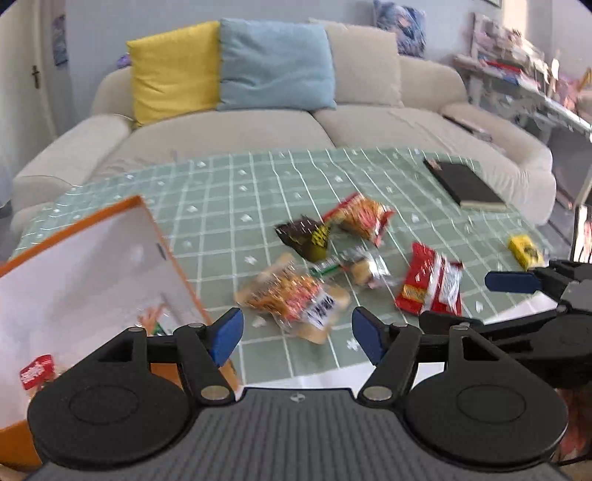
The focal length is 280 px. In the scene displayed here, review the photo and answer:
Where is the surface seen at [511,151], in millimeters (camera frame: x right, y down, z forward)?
(875, -389, 822)

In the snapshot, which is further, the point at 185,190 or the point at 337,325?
the point at 185,190

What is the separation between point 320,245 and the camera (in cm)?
35.1

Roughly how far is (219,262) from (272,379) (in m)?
0.18

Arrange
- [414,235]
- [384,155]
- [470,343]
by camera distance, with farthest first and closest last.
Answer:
[384,155]
[414,235]
[470,343]

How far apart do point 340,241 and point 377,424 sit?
0.36m

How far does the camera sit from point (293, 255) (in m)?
0.38

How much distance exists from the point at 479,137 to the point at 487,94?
68.6 cm

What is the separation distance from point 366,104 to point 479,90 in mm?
878

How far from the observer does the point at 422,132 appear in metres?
0.79

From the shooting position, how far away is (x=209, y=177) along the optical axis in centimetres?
54.8

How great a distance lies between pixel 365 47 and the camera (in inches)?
36.45

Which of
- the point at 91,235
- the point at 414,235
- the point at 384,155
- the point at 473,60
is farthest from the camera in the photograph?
the point at 473,60

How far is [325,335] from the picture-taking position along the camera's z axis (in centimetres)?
27.5

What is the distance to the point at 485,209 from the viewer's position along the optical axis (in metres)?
0.48

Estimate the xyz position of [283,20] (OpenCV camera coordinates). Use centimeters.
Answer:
(-6.7, -109.8, 100.4)

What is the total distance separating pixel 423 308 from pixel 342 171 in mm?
366

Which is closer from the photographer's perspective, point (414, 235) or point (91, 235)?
point (91, 235)

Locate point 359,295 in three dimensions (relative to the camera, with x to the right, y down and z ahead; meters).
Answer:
(0.075, 0.059, 0.326)

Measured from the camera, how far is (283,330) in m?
0.29

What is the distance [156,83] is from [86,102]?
64.8cm

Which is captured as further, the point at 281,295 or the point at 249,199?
the point at 249,199

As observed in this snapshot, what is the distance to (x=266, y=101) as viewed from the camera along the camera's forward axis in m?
0.89
